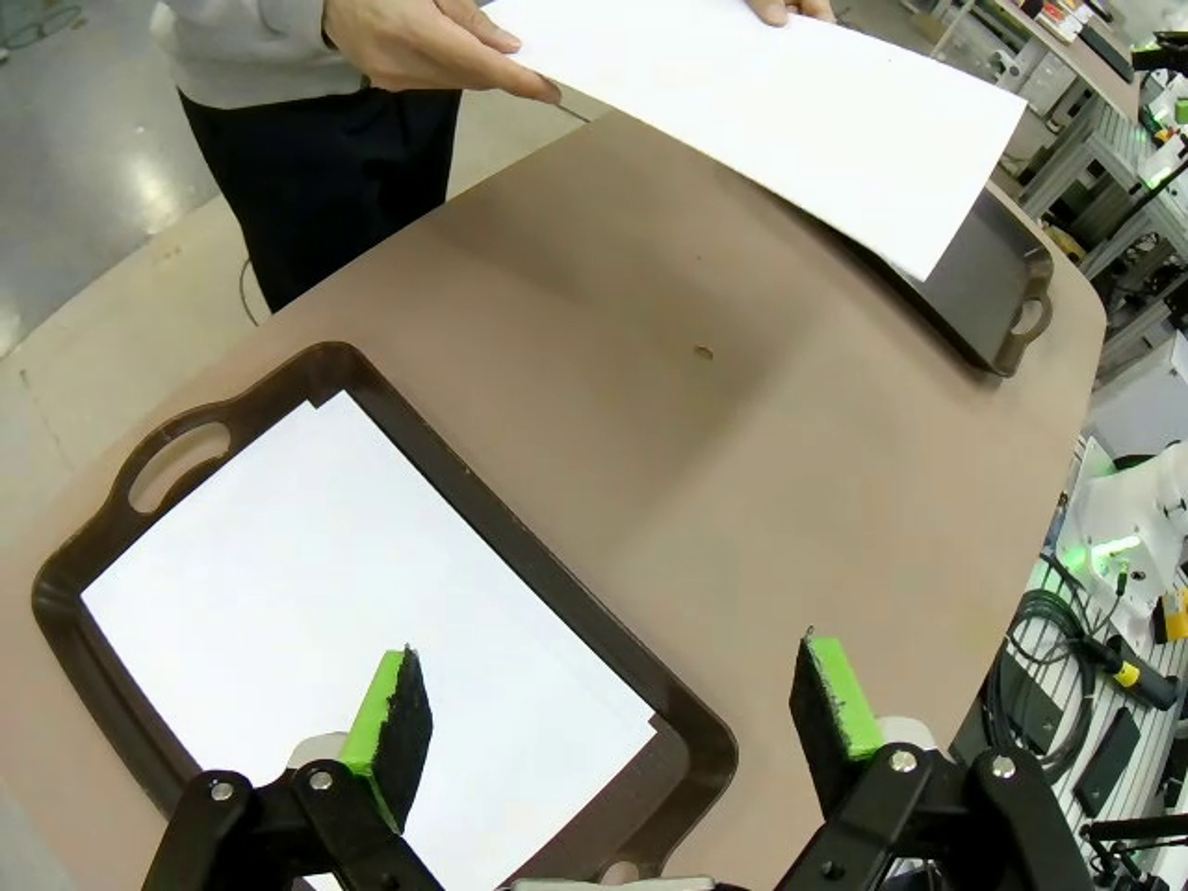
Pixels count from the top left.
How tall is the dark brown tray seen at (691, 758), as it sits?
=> 0.022 m
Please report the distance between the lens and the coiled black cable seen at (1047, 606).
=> 0.653 m
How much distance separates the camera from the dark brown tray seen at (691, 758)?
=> 0.389 m
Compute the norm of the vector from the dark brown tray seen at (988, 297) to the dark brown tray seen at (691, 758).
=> 0.581 m
